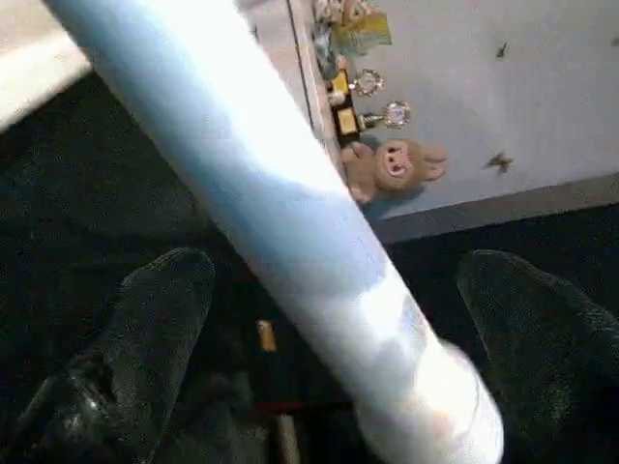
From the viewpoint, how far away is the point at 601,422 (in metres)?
0.06

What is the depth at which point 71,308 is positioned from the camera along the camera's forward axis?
0.857 ft

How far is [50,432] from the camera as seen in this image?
51 millimetres

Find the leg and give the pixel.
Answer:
(289, 203)
